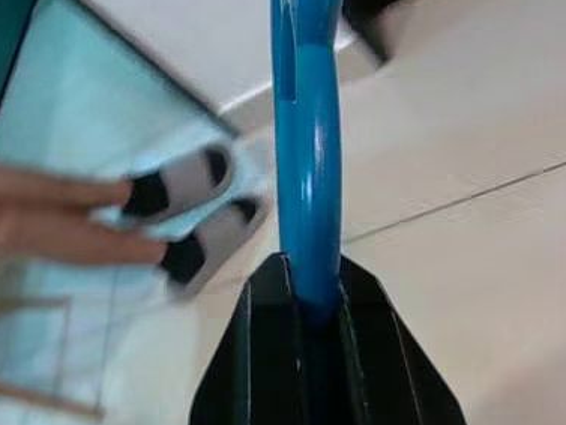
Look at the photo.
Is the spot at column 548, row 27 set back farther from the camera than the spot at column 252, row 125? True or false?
False.
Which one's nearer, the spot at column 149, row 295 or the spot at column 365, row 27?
The spot at column 365, row 27.
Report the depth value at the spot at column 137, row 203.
42.8 in.
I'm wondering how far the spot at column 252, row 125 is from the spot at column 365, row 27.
11.6 in.
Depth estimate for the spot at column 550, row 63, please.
35.1 in.
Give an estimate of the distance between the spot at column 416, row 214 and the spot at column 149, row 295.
23.3 in.
